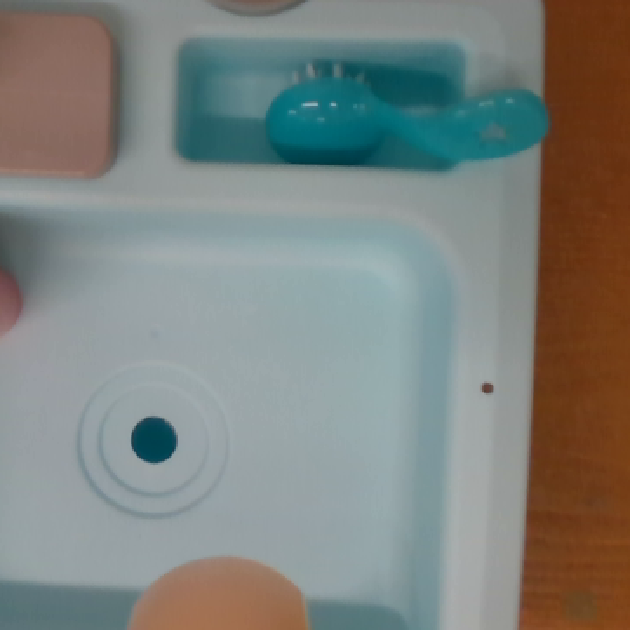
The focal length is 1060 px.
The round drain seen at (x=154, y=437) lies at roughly 412 mm from the camera.
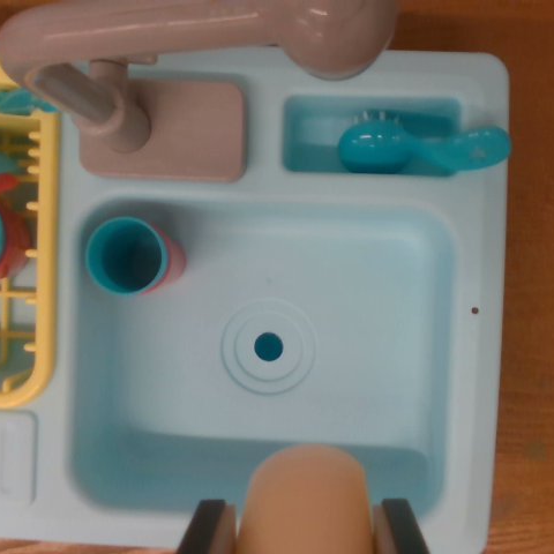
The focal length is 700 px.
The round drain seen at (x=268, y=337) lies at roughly 438 mm from the camera.
